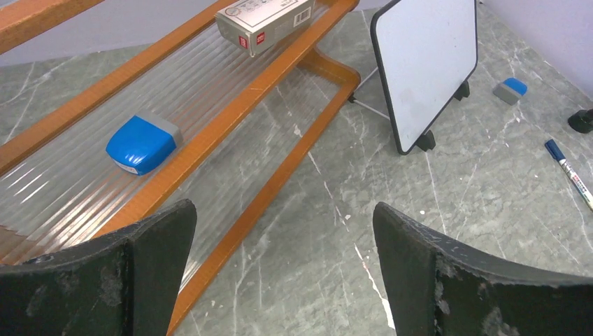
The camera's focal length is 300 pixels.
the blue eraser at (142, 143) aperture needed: 53 millimetres
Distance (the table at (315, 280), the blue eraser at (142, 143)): 254 millimetres
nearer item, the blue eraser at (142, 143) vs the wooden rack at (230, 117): the blue eraser
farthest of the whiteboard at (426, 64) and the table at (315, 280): the whiteboard
